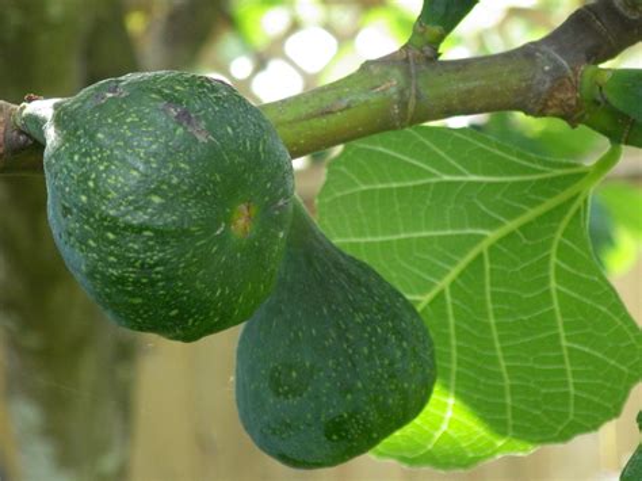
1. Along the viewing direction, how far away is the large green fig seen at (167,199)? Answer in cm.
33.7 centimeters.
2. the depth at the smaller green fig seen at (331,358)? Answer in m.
0.407 meters.
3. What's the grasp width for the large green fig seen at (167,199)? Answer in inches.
1.9 inches.
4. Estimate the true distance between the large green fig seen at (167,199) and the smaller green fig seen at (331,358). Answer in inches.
3.2 inches.
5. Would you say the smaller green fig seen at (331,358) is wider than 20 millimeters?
Yes.
